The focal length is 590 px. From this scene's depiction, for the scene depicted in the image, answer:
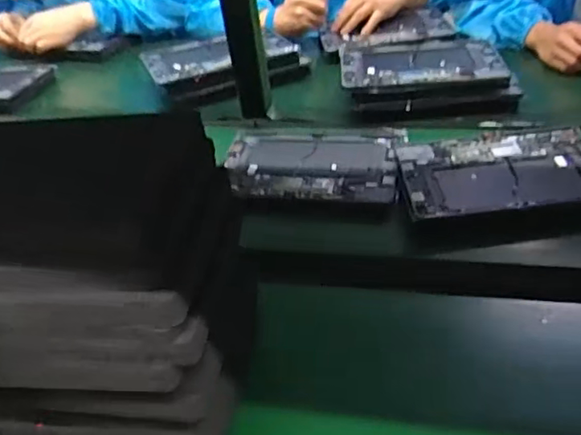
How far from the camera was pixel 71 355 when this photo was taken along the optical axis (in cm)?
37.4

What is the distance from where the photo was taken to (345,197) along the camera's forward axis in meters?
0.765

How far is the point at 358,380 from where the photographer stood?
775mm

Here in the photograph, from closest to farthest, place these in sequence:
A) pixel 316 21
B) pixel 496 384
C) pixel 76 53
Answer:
pixel 496 384
pixel 316 21
pixel 76 53

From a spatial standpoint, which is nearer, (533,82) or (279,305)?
(279,305)

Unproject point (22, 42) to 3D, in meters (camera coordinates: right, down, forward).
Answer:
(-0.550, -0.360, 1.244)

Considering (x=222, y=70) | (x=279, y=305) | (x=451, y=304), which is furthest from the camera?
(x=222, y=70)

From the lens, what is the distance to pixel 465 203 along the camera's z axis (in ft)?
2.286

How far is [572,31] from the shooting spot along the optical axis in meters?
0.955

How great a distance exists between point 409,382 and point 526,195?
26.7 cm

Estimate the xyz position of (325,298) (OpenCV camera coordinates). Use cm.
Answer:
(5.0, 11.6, 84.3)

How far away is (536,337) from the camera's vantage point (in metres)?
0.583

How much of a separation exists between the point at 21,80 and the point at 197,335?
93.1 centimetres

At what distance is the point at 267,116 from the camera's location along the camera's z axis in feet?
3.090

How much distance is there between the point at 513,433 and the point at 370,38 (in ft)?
2.548

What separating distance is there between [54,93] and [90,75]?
0.261 feet

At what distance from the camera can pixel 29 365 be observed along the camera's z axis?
0.379 m

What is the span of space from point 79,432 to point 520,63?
95.9 centimetres

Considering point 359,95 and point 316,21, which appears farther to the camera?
point 316,21

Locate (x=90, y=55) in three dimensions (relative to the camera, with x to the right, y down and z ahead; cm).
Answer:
(-41.0, -33.2, 123.3)

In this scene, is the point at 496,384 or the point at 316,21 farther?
the point at 316,21

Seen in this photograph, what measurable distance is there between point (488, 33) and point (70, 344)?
0.961 metres

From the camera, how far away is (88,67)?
122.1cm
